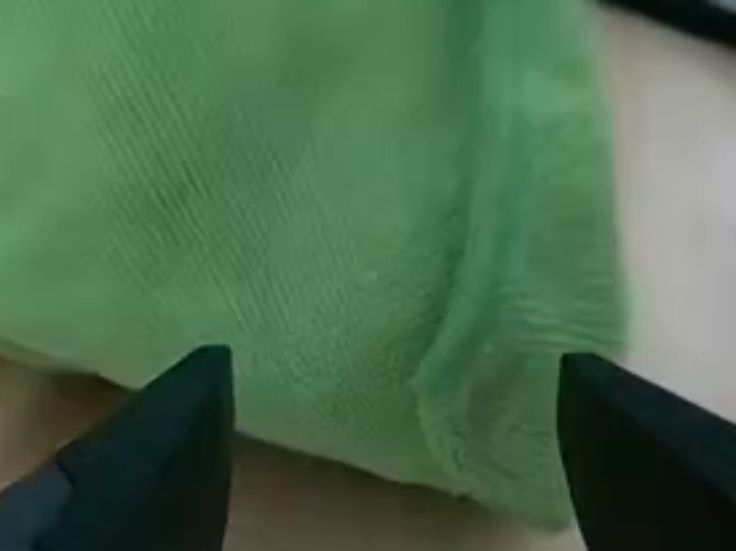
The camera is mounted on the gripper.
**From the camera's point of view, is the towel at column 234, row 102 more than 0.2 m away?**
no

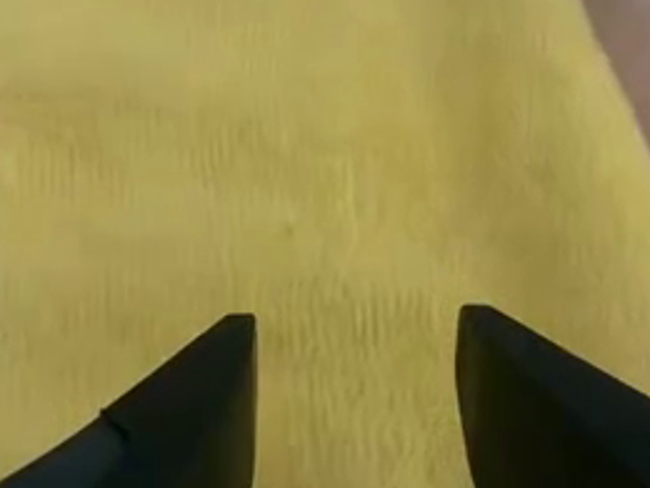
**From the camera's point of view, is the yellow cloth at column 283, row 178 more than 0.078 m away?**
yes

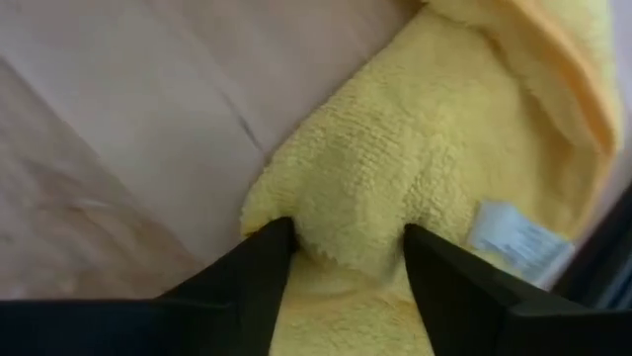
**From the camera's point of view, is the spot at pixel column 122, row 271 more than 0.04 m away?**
yes

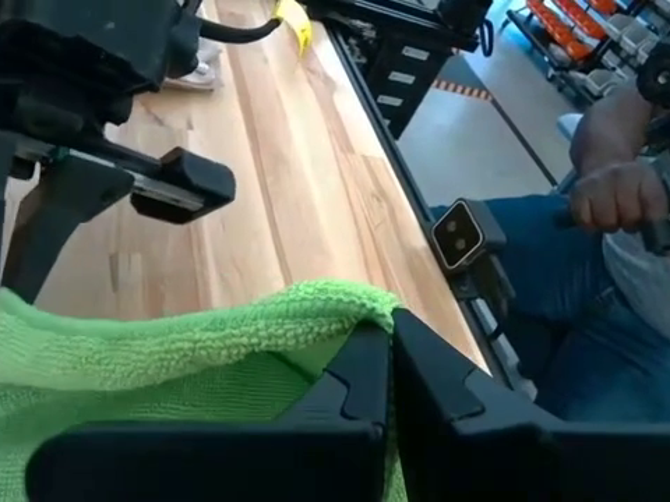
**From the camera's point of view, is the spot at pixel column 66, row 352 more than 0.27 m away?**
no

